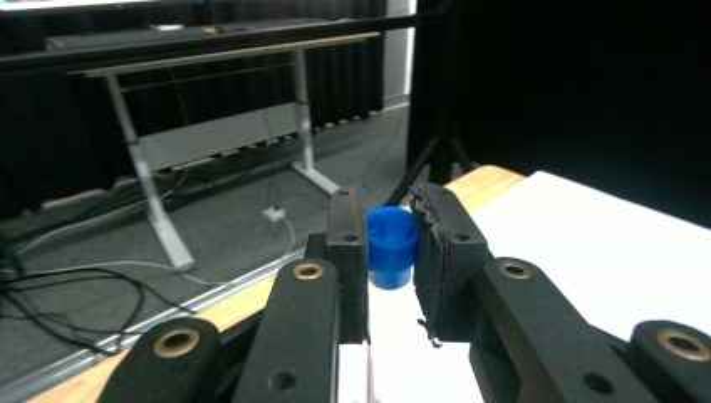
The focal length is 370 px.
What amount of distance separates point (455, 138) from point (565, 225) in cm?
113.2

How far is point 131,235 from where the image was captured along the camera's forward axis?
1.544 metres

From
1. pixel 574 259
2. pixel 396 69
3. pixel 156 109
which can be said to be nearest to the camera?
pixel 574 259

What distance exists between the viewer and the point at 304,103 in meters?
1.728

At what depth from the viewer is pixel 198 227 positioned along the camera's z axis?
157.1 cm

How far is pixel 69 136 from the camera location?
5.485 feet

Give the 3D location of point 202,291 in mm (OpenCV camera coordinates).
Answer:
(-534, 310, 1263)

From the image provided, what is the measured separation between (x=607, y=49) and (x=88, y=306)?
1.747 meters

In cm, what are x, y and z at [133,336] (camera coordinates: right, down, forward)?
(-68.1, 41.2, 110.7)

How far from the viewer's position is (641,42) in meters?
0.871

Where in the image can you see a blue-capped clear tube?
[391, 245]

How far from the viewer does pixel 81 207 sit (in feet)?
5.670

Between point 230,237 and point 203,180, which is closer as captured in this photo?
point 230,237

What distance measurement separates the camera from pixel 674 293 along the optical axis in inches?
15.32

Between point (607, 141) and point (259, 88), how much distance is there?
5.477 feet

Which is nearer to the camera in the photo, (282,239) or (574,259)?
(574,259)

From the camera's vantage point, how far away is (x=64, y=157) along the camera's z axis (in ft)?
5.547

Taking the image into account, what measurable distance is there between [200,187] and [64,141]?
2.022 ft
